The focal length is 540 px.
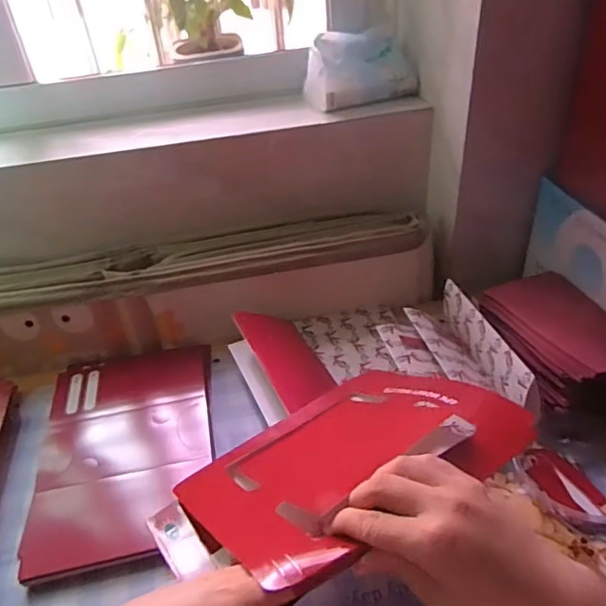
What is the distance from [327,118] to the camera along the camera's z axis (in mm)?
722

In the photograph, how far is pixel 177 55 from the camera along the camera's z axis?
2.978ft

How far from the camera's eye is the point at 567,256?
634 millimetres

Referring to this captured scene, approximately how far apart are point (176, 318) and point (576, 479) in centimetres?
47.4

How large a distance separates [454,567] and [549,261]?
49.7cm

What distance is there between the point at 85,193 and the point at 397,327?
0.633 metres

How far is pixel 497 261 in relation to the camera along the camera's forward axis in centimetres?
72.6

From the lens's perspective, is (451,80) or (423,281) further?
(423,281)

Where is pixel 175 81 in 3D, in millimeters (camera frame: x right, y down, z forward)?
(-216, -374, 933)

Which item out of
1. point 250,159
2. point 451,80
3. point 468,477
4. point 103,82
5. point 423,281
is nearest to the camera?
point 468,477

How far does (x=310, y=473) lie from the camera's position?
0.402 metres

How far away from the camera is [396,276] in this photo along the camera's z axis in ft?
2.315

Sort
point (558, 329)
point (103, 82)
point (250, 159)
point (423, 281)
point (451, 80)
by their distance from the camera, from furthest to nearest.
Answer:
point (250, 159), point (103, 82), point (423, 281), point (451, 80), point (558, 329)

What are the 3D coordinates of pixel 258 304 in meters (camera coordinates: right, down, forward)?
(-0.057, 0.003, 0.690)

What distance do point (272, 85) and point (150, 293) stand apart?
0.482 meters

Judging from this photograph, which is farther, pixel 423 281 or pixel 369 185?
pixel 369 185

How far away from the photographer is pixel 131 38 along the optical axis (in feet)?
3.209

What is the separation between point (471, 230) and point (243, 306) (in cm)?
30.6

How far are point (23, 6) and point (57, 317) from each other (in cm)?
59.7

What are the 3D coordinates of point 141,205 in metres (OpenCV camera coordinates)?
(-0.299, -0.179, 1.008)

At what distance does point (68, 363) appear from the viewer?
0.678m

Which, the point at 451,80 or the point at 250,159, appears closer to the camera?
the point at 451,80

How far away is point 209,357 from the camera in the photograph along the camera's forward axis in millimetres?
673
